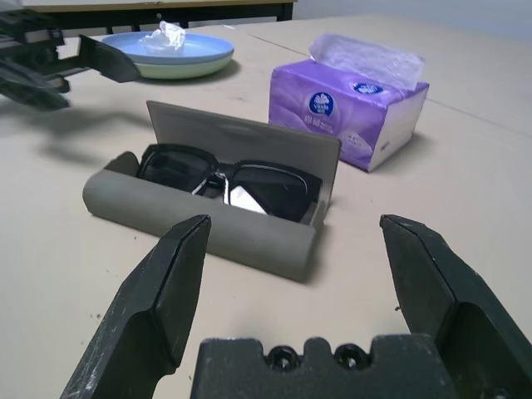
**Question:** If the robot was trying to centre the white tissue wad, did its aim overshoot to the right?
**Answer:** no

**Question:** To get the white tissue wad out of the picture by the shortest sideways route, do I slide it left or right?
**Answer:** right

